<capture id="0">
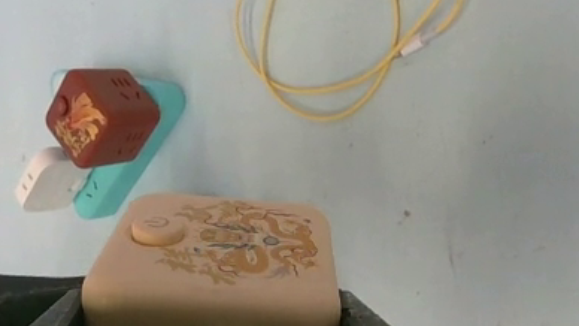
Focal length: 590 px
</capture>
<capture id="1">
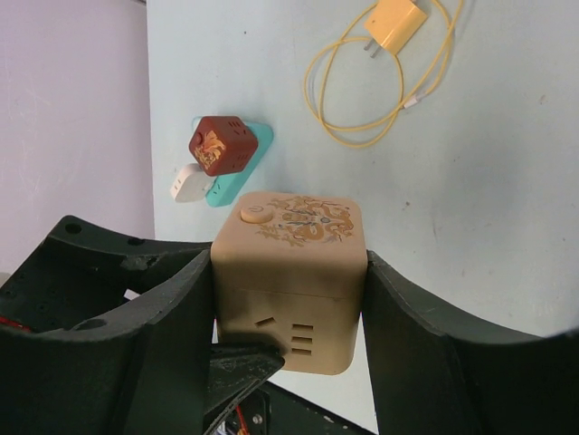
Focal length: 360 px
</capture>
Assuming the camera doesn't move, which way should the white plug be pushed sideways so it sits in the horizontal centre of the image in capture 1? right
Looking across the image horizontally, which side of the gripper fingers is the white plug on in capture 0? left
